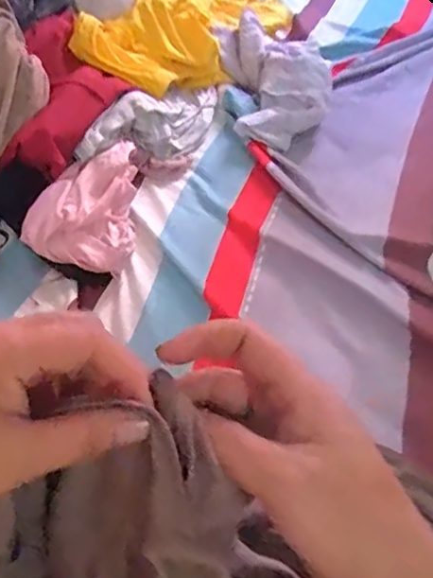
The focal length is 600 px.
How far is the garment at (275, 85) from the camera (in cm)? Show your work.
Endpoints: (250, 11), (250, 139)
Real span: about 15.0 cm
Apparent span = 139 - 11 = 128 px
Distance from the camera = focal length * real span / apparent span = 600 * 15.0 / 128 = 70.3 cm
